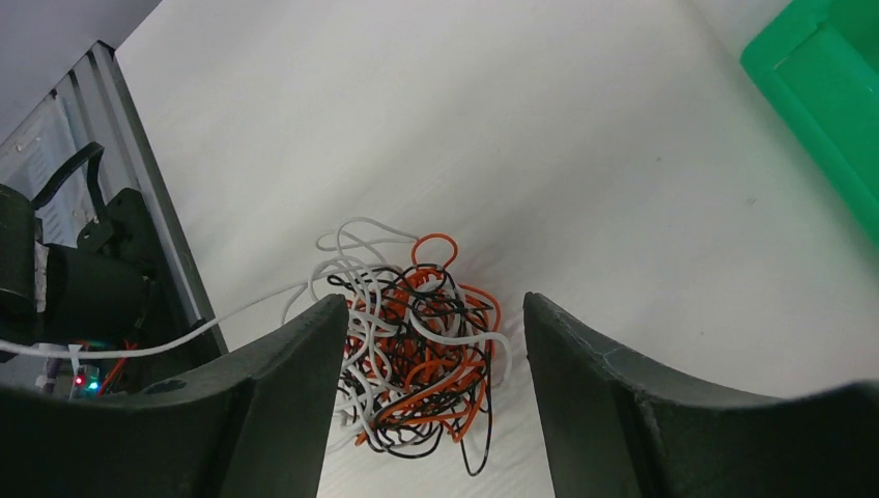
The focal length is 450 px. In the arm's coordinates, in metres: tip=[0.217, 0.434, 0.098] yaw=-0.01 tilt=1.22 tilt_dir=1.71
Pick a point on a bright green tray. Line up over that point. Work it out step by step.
Bright green tray: at (810, 61)
Going straight down, the gripper lands at: (488, 327)
Offset right in the picture: about 0.134 m
Offset up in the picture: about 0.087 m
Picture right, in the arm's axes = (cos(yaw), sin(yaw)) = (cos(-0.01), sin(-0.01)) = (1.000, -0.010)
Picture up, in the arm's axes = (-sin(yaw), cos(yaw)) = (0.010, 1.000)
Move = offset right * picture right + offset up * picture up = 0.134 * (1.000, -0.010) + 0.087 * (0.010, 1.000) = (0.135, 0.086) m
Target = tip + move = (0.217, 0.434) + (0.135, 0.086) = (0.352, 0.520) m
Length of the move = sqrt(0.135^2 + 0.086^2) = 0.160 m
Lined up before moving (within 0.02 m)? 0.160 >= 0.02, so no
